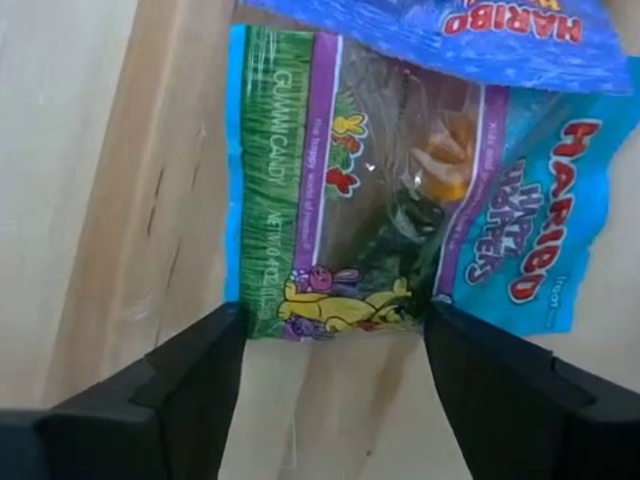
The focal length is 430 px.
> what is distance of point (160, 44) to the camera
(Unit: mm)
89
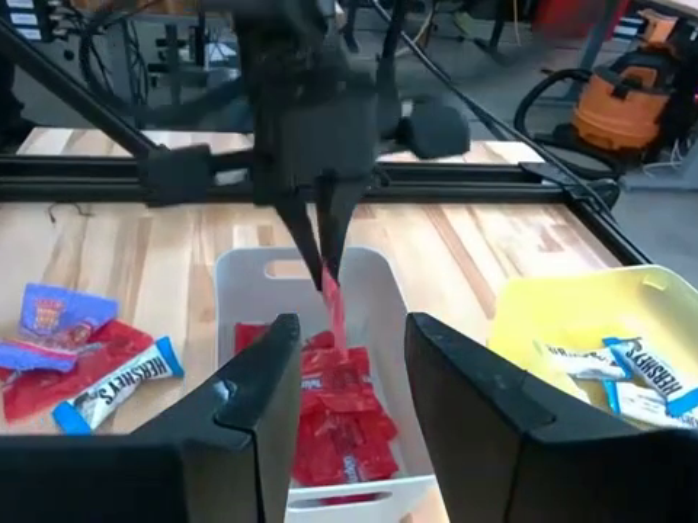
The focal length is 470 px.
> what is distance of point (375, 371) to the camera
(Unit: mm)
395
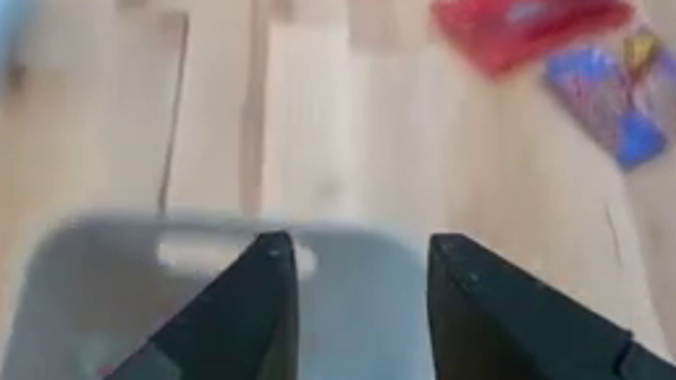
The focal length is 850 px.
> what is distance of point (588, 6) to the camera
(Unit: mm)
492
